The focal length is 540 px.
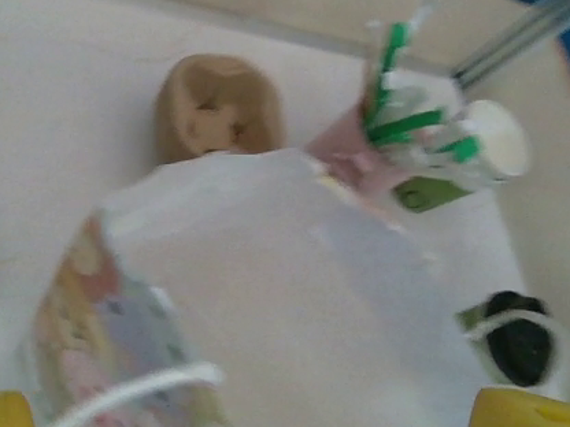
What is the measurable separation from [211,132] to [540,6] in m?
0.555

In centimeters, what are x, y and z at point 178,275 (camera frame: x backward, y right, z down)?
(-36.6, -7.3, 4.3)

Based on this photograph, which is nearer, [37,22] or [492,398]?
[492,398]

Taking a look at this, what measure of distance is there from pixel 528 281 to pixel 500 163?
1.063 ft

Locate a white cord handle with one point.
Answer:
(133, 396)

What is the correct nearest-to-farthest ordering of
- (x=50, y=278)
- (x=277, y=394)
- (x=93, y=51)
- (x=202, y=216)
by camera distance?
(x=202, y=216) → (x=50, y=278) → (x=277, y=394) → (x=93, y=51)

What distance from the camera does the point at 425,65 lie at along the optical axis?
33.52 inches

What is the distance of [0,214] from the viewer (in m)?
0.407

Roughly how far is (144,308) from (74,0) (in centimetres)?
44.7

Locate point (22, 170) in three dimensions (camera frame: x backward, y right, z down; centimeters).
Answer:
(-43.0, -21.7, -3.6)

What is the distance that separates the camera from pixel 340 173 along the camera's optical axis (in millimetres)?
524

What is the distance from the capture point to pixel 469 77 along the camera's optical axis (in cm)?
87.6

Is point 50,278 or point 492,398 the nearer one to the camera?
point 492,398

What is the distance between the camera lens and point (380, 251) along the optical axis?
0.830 feet

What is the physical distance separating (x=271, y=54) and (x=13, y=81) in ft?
0.995

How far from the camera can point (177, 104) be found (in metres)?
0.435

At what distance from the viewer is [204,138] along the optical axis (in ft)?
1.589

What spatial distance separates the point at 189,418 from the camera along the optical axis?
0.181 m
